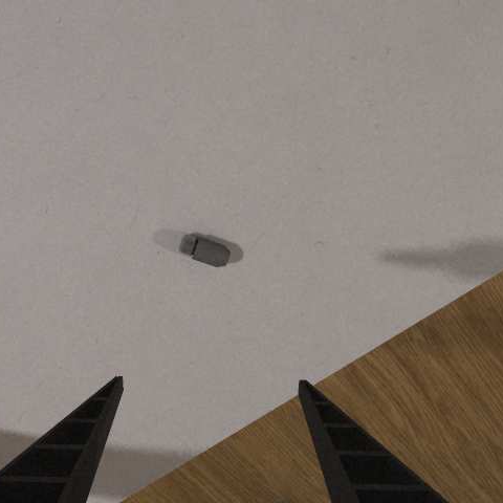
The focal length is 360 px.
Measured left/right from the fingertips, the plug seen at column 204, row 250 sits 6mm left.
Counting only the direction the gripper points, the plug seen at column 204, row 250 is ahead of the jaw tips by 179mm.
You point straight at the point at column 143, row 464 after moving 79mm left and 265mm down.
The forward distance from the fingertips along the gripper's axis to the point at column 143, row 464 is 216mm.
